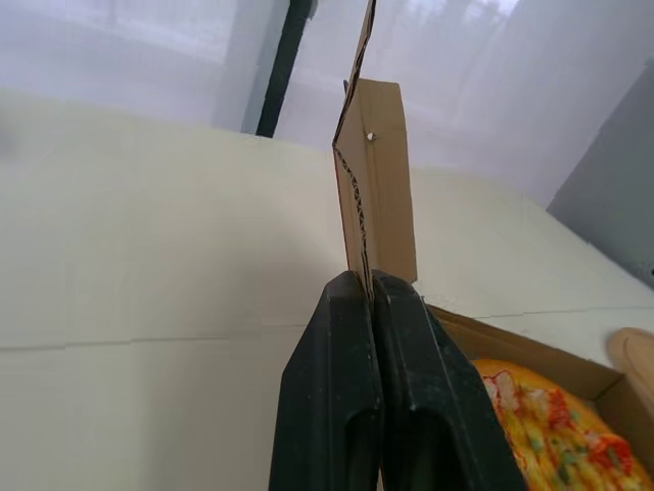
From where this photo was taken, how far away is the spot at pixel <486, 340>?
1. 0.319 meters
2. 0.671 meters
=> 1.
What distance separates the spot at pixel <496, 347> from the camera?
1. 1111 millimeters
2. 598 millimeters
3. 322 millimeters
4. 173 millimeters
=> 3.
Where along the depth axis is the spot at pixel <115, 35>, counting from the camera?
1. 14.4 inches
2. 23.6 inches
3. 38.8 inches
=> 2.
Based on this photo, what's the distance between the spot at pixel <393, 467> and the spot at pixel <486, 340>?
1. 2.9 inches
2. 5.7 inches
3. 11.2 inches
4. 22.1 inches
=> 3.
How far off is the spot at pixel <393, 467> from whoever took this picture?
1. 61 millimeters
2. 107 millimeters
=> 1.
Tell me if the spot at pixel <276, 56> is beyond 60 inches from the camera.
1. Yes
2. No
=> 2.
